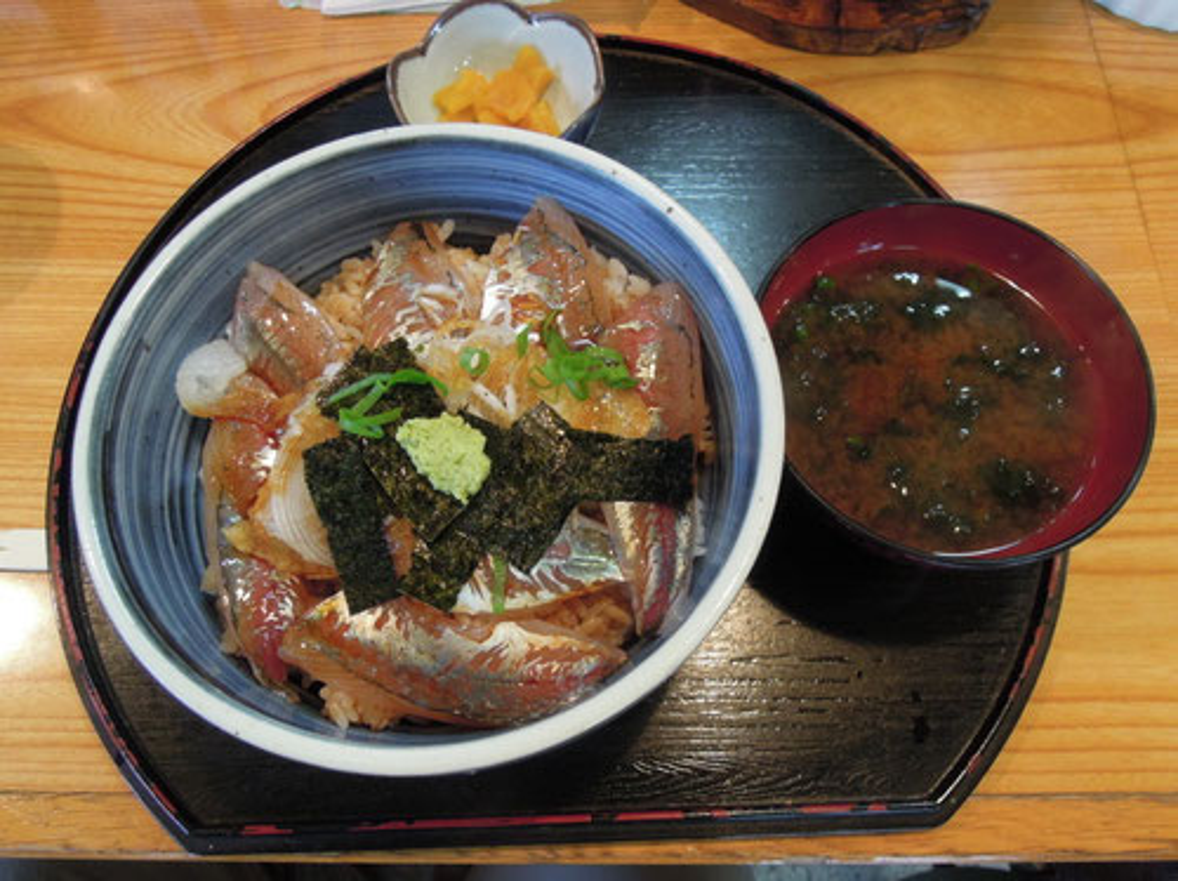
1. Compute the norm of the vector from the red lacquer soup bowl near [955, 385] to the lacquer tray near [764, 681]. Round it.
11 centimetres
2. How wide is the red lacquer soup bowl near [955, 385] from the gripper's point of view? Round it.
11 centimetres
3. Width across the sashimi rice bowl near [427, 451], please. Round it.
19 centimetres
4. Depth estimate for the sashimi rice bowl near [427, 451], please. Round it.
25 centimetres
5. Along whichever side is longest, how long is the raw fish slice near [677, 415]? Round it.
9 centimetres
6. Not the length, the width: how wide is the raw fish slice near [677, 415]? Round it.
3 centimetres
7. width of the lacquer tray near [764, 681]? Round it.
29 centimetres
